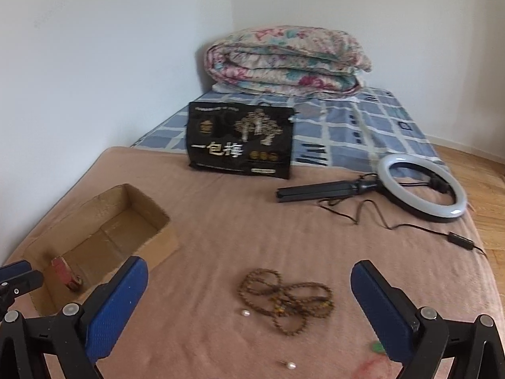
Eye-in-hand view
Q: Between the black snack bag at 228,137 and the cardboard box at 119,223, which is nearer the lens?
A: The cardboard box
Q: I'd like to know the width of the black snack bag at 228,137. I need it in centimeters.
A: 15.0 cm
